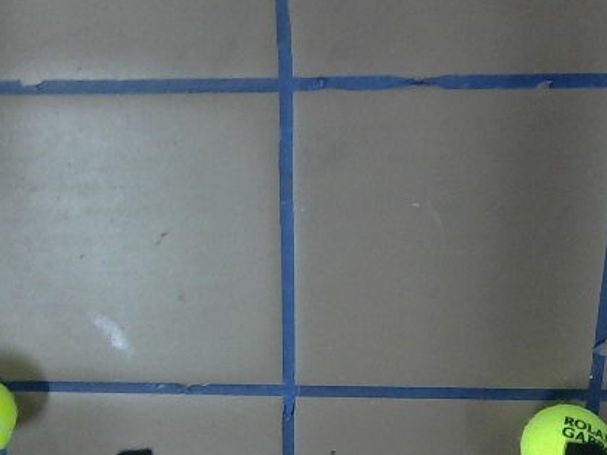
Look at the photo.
[request] What depth would a depth sensor at the camera report for point (22, 113), in m? Reply in plain English.
[reply] The distance from the camera to point (22, 113) is 0.484 metres.
[request] Camera-to-point (130, 238) range, in m? Reply in plain English.
[reply] Point (130, 238) appears at a camera distance of 0.507 metres.
[request] Estimate how far from the lens point (248, 118) is. [m] Reply in plain English.
[reply] The distance between the lens and point (248, 118) is 0.475 metres.
[request] I want the one farther from the camera, point (97, 373) or point (439, 89). Reply in plain English.
[reply] For point (97, 373) versus point (439, 89), the deeper object is point (97, 373).
